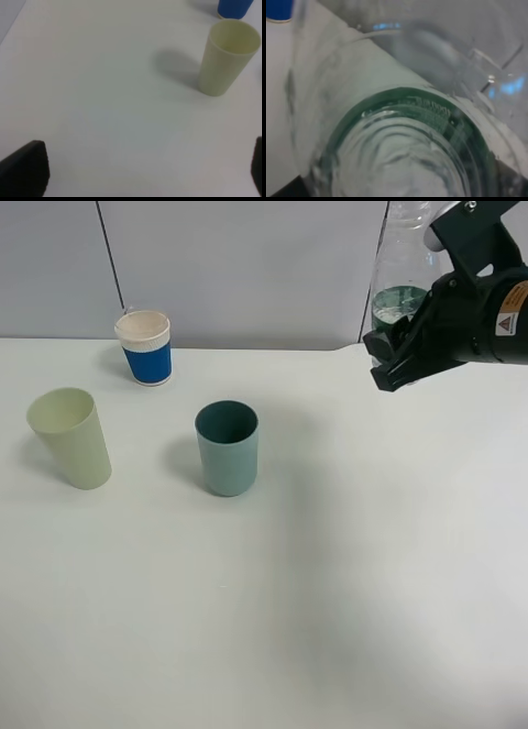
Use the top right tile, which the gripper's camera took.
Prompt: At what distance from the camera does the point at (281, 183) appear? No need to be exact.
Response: 10 inches

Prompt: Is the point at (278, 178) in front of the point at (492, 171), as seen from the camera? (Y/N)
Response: N

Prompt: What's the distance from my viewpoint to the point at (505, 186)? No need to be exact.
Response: 3 inches

